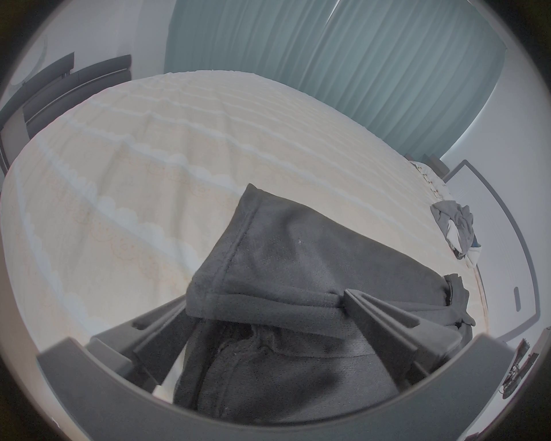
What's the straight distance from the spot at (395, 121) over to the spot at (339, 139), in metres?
1.35
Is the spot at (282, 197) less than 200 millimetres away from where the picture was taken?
yep
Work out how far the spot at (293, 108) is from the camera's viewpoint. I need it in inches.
16
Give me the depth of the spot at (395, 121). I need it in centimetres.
99
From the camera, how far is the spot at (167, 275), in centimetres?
8
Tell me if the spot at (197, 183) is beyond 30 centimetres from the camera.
nope
